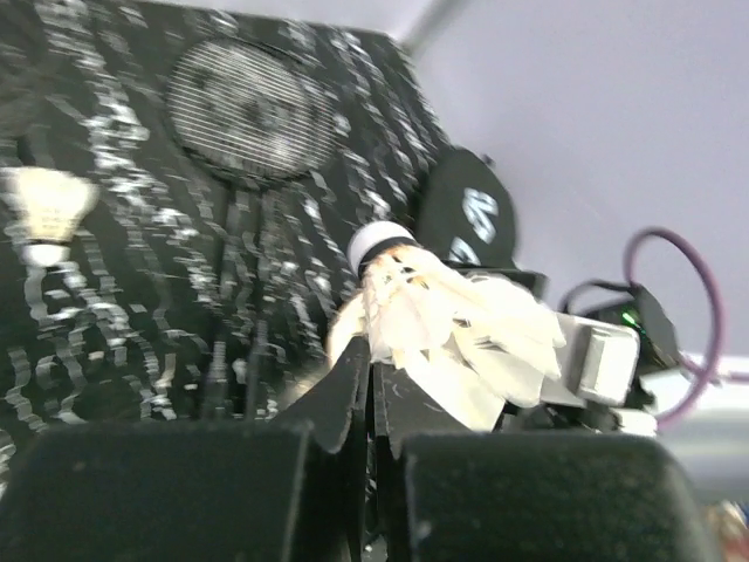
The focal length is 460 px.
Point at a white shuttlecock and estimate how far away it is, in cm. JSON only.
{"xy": [53, 198], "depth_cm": 41.0}
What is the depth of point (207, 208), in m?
0.54
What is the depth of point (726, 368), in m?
0.40
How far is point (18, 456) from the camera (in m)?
0.36
